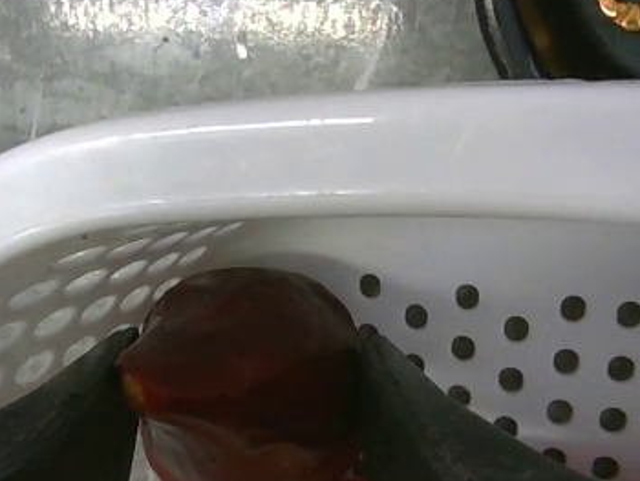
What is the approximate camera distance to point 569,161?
0.064 m

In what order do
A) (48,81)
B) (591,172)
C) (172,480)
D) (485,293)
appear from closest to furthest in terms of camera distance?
(591,172), (172,480), (485,293), (48,81)

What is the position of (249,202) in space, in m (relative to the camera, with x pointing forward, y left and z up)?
(0.073, 0.007, 0.004)

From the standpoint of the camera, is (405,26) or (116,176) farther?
(405,26)

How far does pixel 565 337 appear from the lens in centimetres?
15.3

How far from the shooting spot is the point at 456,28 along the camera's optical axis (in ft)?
0.484

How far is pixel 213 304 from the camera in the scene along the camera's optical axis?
13.1cm

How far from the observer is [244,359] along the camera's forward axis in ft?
0.402

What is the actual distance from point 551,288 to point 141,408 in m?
0.087

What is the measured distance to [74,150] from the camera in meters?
0.079

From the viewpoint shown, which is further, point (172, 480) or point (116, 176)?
point (172, 480)

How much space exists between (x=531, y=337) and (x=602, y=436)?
2.7 cm

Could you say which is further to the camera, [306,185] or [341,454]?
[341,454]

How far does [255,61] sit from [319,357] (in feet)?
0.230

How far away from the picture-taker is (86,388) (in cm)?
10.8

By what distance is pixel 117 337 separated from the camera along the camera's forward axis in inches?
5.36

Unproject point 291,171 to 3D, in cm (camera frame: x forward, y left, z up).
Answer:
(7.1, 0.3, 0.7)

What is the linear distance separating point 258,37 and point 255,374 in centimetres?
7.7

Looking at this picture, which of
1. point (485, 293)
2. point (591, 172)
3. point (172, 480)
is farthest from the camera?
point (485, 293)

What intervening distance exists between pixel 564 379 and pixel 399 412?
0.227 feet

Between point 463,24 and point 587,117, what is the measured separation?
0.297 feet

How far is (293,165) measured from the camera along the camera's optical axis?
0.071 metres

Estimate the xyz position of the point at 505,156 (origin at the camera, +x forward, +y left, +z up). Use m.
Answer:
(0.065, -0.016, 0.007)
